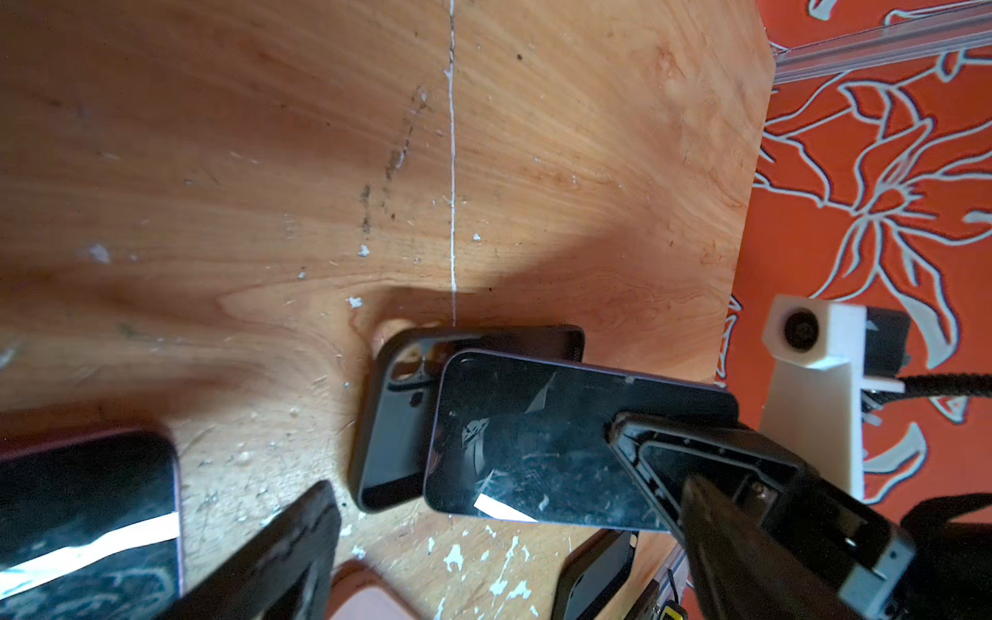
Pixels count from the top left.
Operator: Are the parallel jaws to the right of the black rubbery open case near <394, 434>? Return JSON.
Robot: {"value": true}
Operator: Relative to the gripper, is the dark glossy slab phone near <536, 446> on the right? Return JSON.
Robot: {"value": true}
